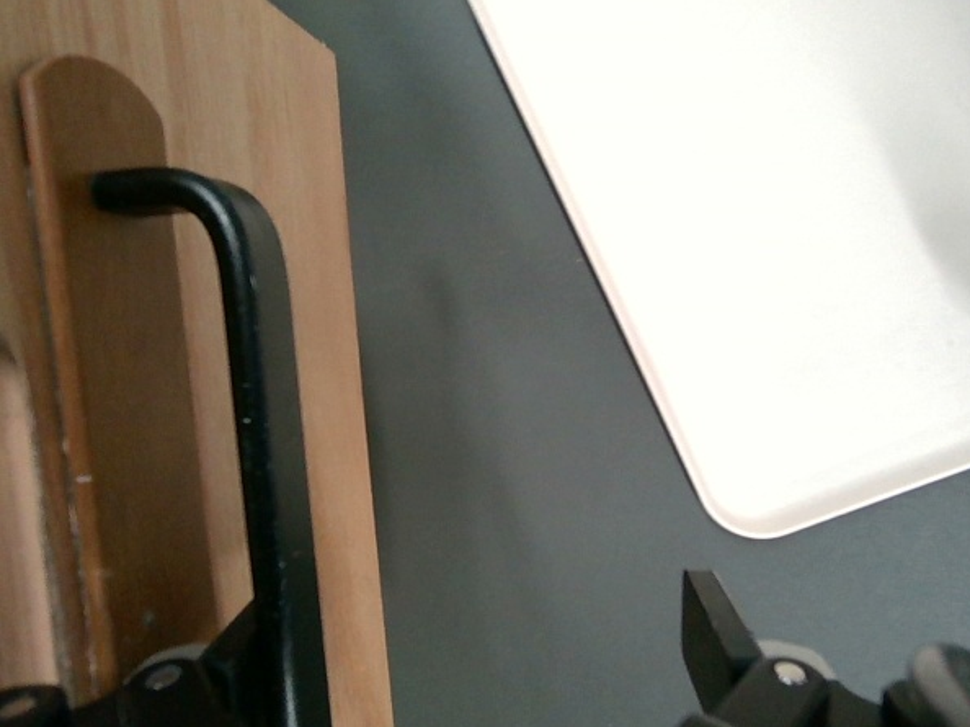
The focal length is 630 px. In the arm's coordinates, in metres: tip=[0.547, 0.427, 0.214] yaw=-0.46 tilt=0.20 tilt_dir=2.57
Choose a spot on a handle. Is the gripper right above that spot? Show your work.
Handle: at (263, 463)
Spot straight below the gripper: (590, 412)
Offset right in the image ≈ -0.029 m
Offset up in the image ≈ 0.040 m (measured parallel to the ground, though from here the point appears below the landing spot)
Image right, in the arm's axes = (cos(yaw), sin(yaw)) = (cos(-0.46), sin(-0.46)) = (0.896, -0.444)
Image up, in the arm's axes = (-sin(yaw), cos(yaw)) = (0.444, 0.896)
Move = offset right × image right + offset up × image up = -0.029 × (0.896, -0.444) + 0.040 × (0.444, 0.896) = (-0.008, 0.049) m
New position = tip + move = (0.547, 0.427) + (-0.008, 0.049) = (0.539, 0.476) m
Distance to move = √((-0.008)² + 0.049²) = 0.050 m
Lined up (within 0.02 m)? 0.050 ≥ 0.02, so no
